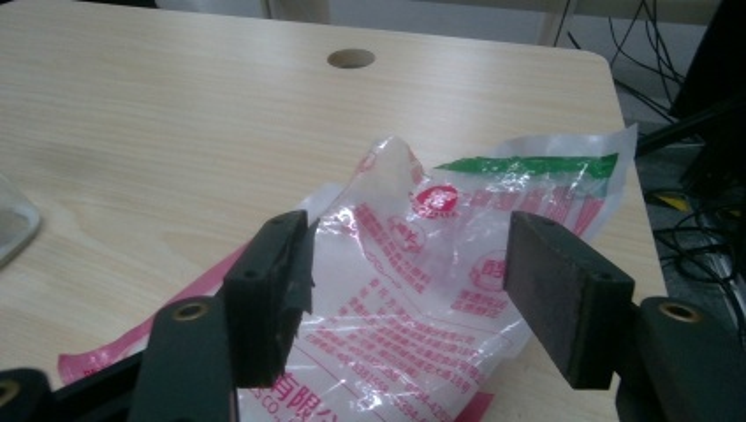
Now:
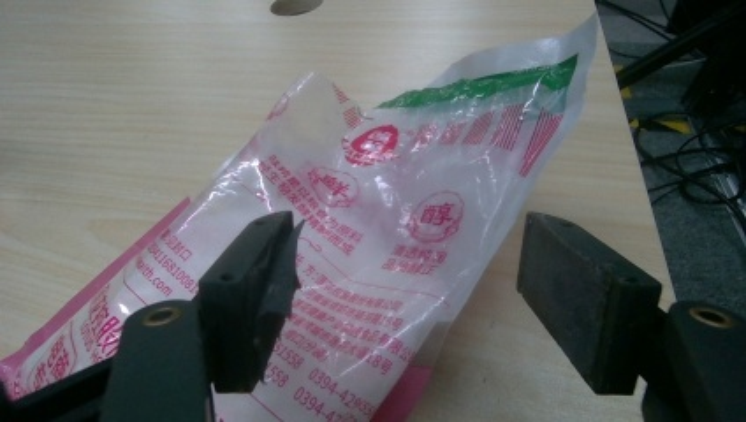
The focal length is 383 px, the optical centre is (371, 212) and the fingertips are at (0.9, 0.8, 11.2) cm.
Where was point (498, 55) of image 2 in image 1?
[549, 141]
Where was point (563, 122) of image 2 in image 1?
[604, 206]
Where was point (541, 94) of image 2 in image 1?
[585, 179]
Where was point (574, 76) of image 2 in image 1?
[615, 170]
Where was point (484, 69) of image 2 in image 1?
[535, 150]
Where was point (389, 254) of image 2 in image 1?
[456, 297]
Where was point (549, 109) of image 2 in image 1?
[592, 194]
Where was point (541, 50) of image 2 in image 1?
[586, 143]
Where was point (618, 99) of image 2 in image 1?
[636, 181]
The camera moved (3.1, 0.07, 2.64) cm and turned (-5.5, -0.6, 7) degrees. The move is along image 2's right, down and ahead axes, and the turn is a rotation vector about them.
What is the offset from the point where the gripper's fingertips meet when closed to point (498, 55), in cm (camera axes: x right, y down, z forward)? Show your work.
In image 1: (549, 141)
Lens distortion: small
Without the rotation = (549, 141) rotated by (5.5, 0.6, -7) degrees = (546, 79)
Parallax in x = 546 - 498 = 48 px
Pixels from centre = 546 - 371 = 175 px
Depth = (focal length * move right - pixels from centre * move ahead) / parallax = (383 * 3.1 - 175 * 2.64) / 48 = (1187.3 - 462) / 48 = 725.3 / 48 = 15.1 cm
Right of the camera = (x - centre x) * depth / focal length = (498 - 371) * 15.1 / 383 = 5.0 cm
Down from the camera = (y - centre y) * depth / focal length = (55 - 212) * 15.1 / 383 = -6.2 cm
Offset = (right, down, depth) - fingertips = (5.0, -6.2, 15.1) - (0.9, 0.8, 11.2) = (4.1, -7.0, 3.9) cm
Would the fingertips close on that exact spot? no
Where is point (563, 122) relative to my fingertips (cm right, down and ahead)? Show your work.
In image 1: (604, 206)
Lens distortion: small
Without the rotation = (604, 206) rotated by (5.5, 0.6, -7) degrees = (607, 140)
Parallax in x = 607 - 563 = 44 px
Pixels from centre = 607 - 371 = 236 px
Depth = (focal length * move right - pixels from centre * move ahead) / parallax = (383 * 3.1 - 236 * 2.64) / 44 = (1187.3 - 623.04) / 44 = 564.26 / 44 = 12.8 cm
Right of the camera = (x - centre x) * depth / focal length = (563 - 371) * 12.8 / 383 = 6.4 cm
Down from the camera = (y - centre y) * depth / focal length = (122 - 212) * 12.8 / 383 = -3.0 cm
Offset = (right, down, depth) - fingertips = (6.4, -3.0, 12.8) - (0.9, 0.8, 11.2) = (5.5, -3.8, 1.6) cm
Would the fingertips close on that exact spot? no
